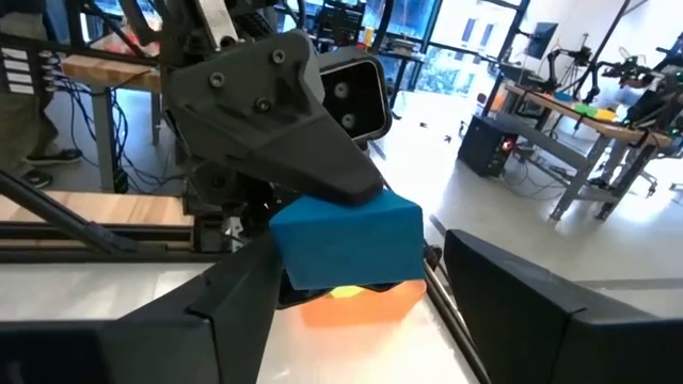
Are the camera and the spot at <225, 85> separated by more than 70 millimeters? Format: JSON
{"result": true}
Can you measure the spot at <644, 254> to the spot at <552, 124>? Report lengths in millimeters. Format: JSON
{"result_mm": 1398}
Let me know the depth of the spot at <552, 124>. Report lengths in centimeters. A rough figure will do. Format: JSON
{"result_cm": 345}
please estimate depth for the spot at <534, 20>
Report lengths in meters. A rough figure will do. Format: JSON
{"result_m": 3.86}
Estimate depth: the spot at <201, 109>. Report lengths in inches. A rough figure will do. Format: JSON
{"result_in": 5}
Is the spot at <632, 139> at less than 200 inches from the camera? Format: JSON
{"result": true}
